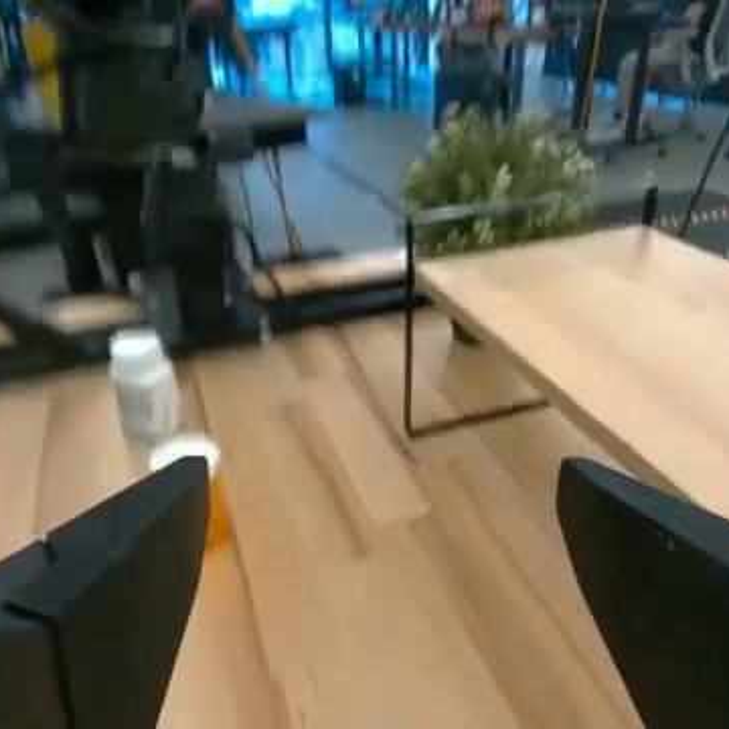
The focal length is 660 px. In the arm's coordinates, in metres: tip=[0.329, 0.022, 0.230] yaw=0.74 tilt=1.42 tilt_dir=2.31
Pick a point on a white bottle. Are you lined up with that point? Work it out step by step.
White bottle: at (142, 375)
Where the gripper would land if lowered straight down: below the picture
Offset right in the picture ≈ -0.165 m
Offset up in the picture ≈ 0.358 m
Picture right, in the arm's axes = (cos(yaw), sin(yaw)) = (cos(0.74), sin(0.74)) = (0.738, 0.674)
Picture up, in the arm's axes = (-sin(yaw), cos(yaw)) = (-0.674, 0.738)
Move = offset right × picture right + offset up × picture up = -0.165 × (0.738, 0.674) + 0.358 × (-0.674, 0.738) = (-0.363, 0.153) m
Goal = tip + move = (0.329, 0.022) + (-0.363, 0.153) = (-0.034, 0.175) m
Distance to move = √((-0.363)² + 0.153²) = 0.394 m
Lined up (within 0.02 m)? 0.394 ≥ 0.02, so no
